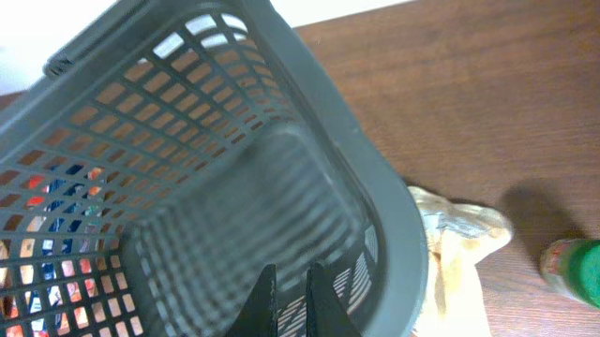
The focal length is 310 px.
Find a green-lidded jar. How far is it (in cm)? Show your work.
Pixel: (572, 256)
Edge pixels: (570, 239), (570, 297)
Apparent size = 297 − 239 = 58 px
Physical size ≈ 5.8 cm
Depth = focal length × physical size / apparent size = 310 × 5.8 / 58 = 31.0 cm
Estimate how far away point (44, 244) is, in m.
0.389
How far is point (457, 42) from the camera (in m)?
0.431
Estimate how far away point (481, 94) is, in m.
0.408
